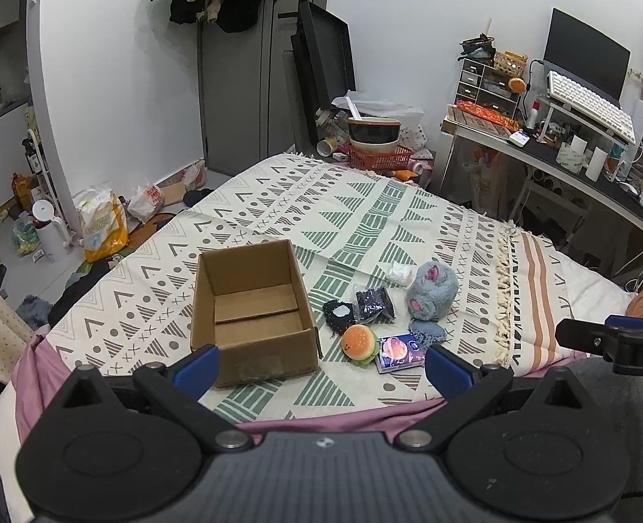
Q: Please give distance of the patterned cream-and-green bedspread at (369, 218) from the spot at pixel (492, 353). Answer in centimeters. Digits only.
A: 41.2
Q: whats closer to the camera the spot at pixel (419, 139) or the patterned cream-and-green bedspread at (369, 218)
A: patterned cream-and-green bedspread at (369, 218)
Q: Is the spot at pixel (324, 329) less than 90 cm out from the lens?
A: Yes
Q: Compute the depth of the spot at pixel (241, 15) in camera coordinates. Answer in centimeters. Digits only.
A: 110.6
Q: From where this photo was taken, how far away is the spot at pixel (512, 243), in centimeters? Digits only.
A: 70.1
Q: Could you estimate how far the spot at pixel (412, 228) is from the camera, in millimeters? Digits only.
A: 696
